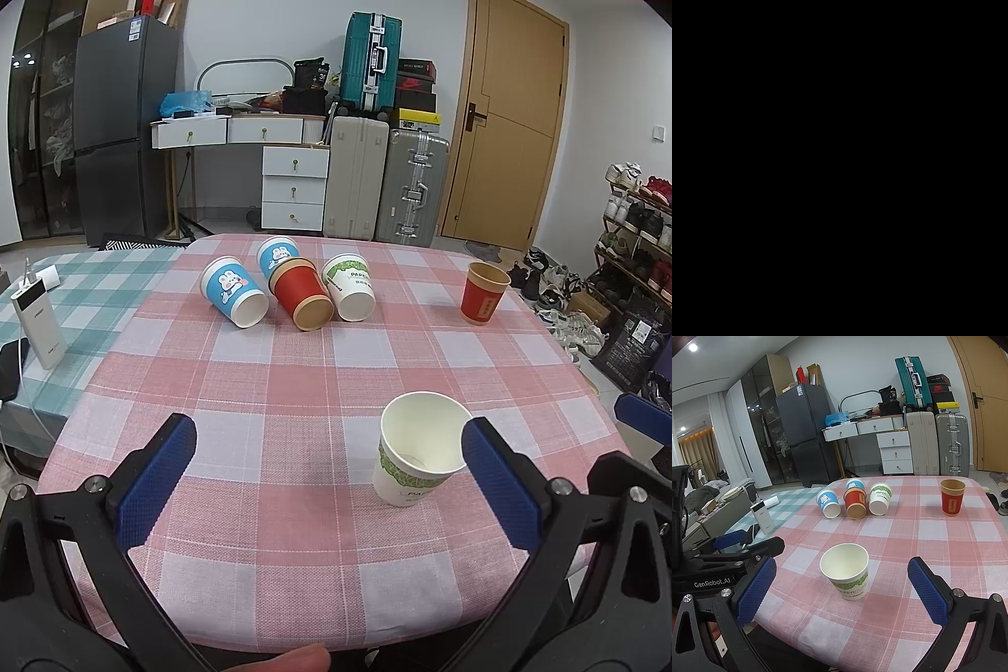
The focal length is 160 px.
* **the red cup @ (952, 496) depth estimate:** 1 foot.
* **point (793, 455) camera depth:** 7 feet.
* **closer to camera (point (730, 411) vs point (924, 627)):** Point (924, 627).
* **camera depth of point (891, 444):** 5 feet.
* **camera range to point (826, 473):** 7 feet.
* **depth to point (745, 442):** 8 feet.
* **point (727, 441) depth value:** 8 feet.
